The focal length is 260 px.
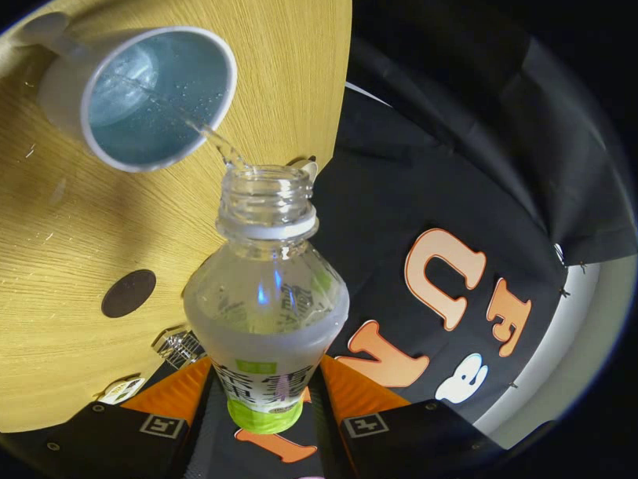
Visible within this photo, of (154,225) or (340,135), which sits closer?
(154,225)

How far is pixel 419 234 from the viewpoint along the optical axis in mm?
829

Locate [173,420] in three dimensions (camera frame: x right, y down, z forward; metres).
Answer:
(-0.048, 0.076, 0.059)

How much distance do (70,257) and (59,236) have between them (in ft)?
0.134

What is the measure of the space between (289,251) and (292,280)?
0.011 metres

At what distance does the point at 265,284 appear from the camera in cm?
7.9

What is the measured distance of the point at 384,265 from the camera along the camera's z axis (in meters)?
0.774

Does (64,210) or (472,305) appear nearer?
(64,210)

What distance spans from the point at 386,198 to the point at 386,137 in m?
0.318

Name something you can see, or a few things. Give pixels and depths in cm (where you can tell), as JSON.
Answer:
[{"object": "clear plastic bottle", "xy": [267, 301]}, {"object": "black booth cloth", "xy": [464, 151], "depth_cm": 91.8}, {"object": "white cup", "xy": [139, 96]}, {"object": "small dark round coaster", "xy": [128, 293], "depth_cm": 32.6}]

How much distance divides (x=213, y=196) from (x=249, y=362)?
1.228 feet

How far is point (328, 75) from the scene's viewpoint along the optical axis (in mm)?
431

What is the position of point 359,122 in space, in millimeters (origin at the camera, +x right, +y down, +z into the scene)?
(187, -549, 955)

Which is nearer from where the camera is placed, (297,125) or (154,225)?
(154,225)

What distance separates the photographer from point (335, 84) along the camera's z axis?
1.592ft

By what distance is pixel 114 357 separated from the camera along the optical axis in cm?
37.6

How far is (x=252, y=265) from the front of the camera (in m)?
0.080

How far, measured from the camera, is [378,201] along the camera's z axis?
2.810 ft
